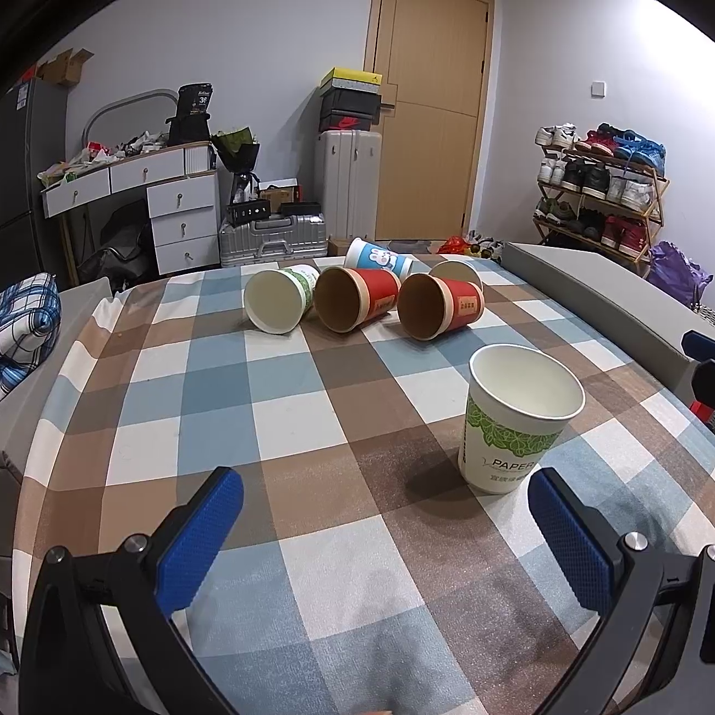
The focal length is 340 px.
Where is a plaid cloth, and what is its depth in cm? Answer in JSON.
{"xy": [364, 582], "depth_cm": 15.6}
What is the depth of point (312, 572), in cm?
15.8
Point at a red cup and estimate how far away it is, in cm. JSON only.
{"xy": [454, 308], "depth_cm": 33.2}
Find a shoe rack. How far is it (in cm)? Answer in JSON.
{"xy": [652, 219], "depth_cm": 96.0}
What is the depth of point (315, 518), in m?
0.185
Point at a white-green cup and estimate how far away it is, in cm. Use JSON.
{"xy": [523, 395], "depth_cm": 20.8}
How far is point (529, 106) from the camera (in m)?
1.500
